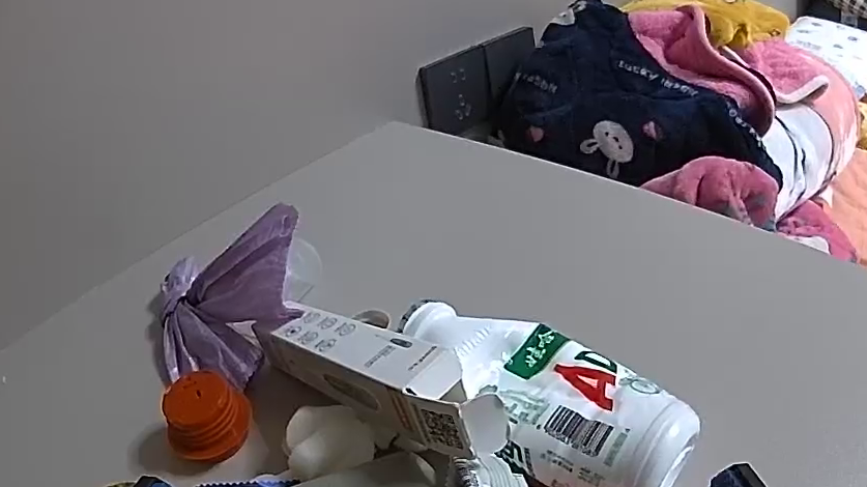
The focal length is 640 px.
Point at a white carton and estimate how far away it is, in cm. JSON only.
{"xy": [399, 380], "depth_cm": 23.3}
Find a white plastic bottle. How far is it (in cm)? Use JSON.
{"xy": [600, 436], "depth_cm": 22.9}
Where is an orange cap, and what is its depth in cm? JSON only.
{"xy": [209, 418], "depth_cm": 27.3}
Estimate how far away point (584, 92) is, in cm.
58.6
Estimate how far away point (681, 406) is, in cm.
23.0
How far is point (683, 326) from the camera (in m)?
0.32
